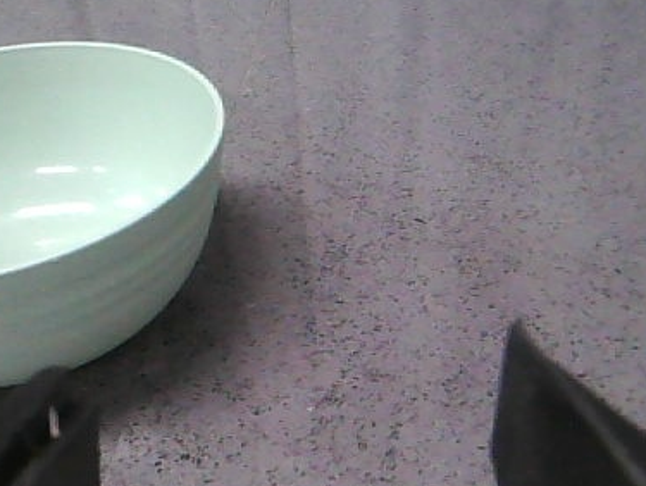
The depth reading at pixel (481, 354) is 38.0cm.
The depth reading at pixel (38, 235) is 43.9cm.
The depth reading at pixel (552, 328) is 39.1cm.
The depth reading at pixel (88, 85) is 43.6cm.
